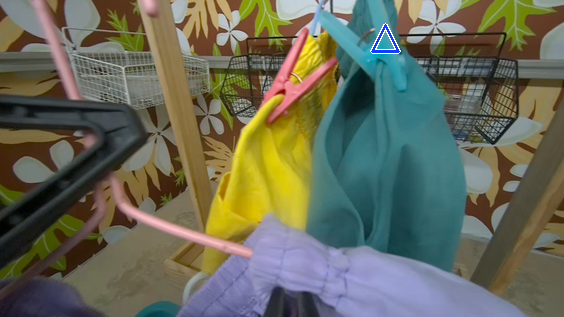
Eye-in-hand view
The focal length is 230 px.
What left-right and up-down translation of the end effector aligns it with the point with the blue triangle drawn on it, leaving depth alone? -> 1.8 inches right, 3.7 inches up
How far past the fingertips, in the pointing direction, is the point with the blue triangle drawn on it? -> 2.4 inches
